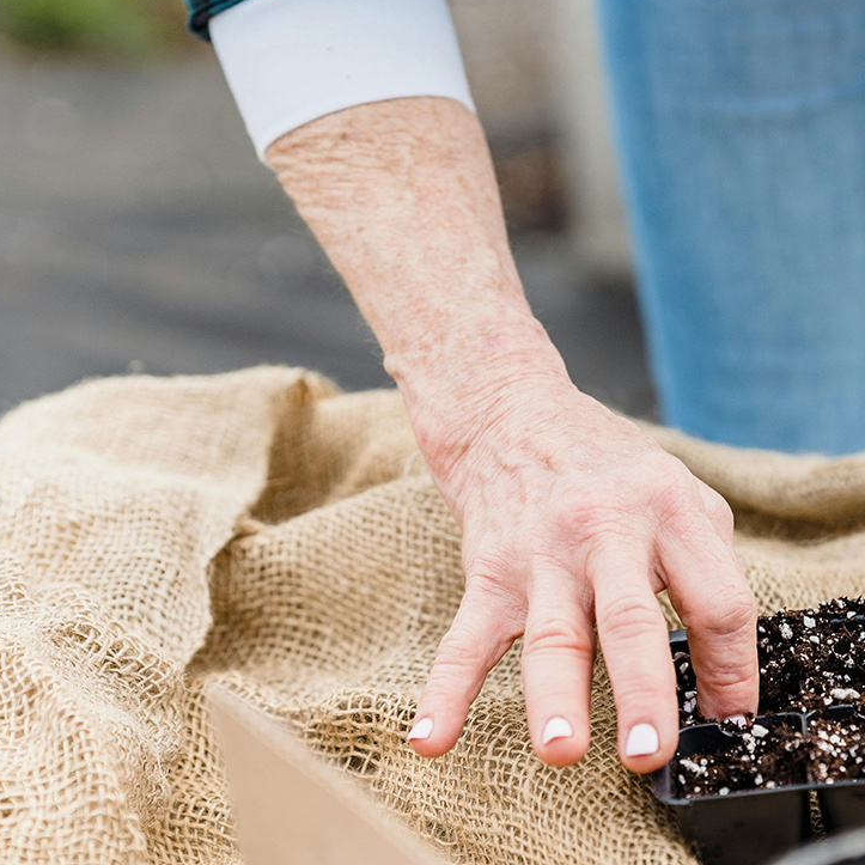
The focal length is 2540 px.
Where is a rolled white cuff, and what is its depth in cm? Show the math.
Pixel: (337, 44)
Endpoints: (225, 71), (450, 19)
Apparent size = √((450 − 225)² + (71 − 19)²) = 231 px
Real size ≈ 8.1 cm
Depth = focal length × real size ÷ apparent size = 2540 × 8.1 ÷ 231 = 89.1 cm
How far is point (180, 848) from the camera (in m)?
0.829
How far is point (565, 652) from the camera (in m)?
0.762
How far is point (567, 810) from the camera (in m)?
0.799
